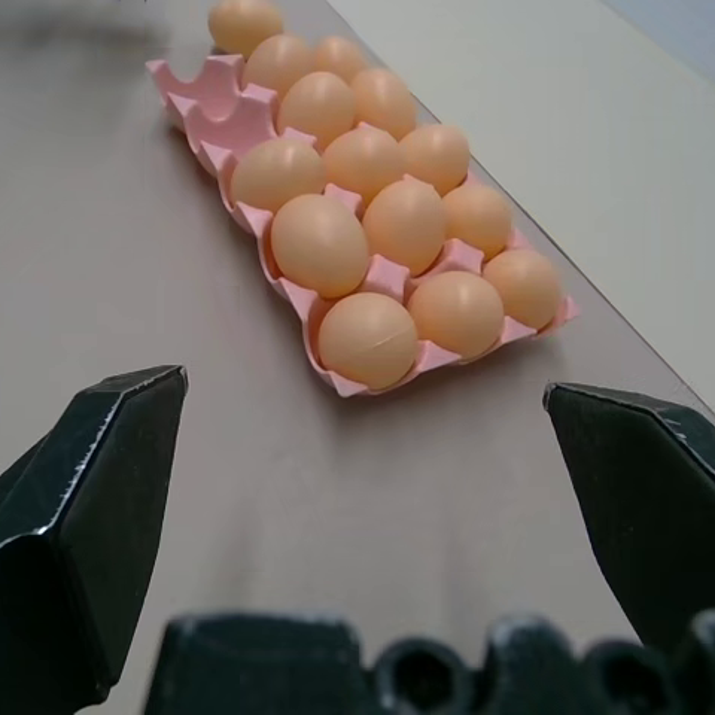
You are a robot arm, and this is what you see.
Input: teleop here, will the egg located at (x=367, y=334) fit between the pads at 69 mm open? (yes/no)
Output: yes
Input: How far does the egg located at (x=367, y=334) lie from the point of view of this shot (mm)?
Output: around 225 mm
